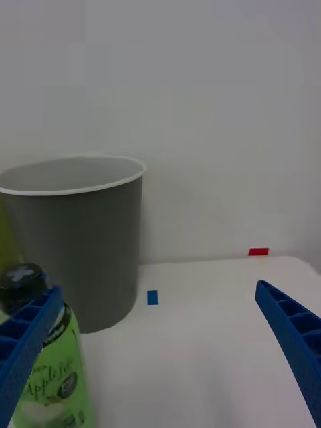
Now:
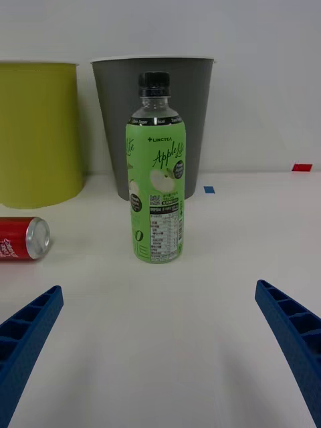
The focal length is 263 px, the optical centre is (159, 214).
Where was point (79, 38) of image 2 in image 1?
out of view
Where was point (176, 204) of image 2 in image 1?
[71, 421]
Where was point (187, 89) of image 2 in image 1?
[107, 216]
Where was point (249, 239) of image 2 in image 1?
[186, 405]
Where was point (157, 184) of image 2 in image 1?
[34, 415]
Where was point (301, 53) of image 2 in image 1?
[247, 145]
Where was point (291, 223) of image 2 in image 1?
[240, 364]
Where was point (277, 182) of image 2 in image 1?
[230, 279]
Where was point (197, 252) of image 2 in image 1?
out of view
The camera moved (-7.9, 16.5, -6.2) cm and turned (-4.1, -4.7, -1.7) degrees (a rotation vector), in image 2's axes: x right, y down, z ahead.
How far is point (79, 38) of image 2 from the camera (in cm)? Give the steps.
In image 1: out of view, so can't triangulate
Estimated depth ≈ 48.7 cm
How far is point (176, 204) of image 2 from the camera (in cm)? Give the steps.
In image 1: (71, 421)
Lens distortion: small
Without the rotation = (71, 421) rotated by (4.1, 4.7, 1.7) degrees = (93, 386)
Disparity in y = 386 − 204 = 182 px
Pixels from centre = 386 − 214 = 172 px
Depth = (focal length × move down − pixels from centre × move ahead) ÷ disparity = (263 × 16.5 − 172 × (-6.2)) ÷ 182 = (4339.5 − (-1066.4)) ÷ 182 = 5405.9 ÷ 182 = 29.7 cm
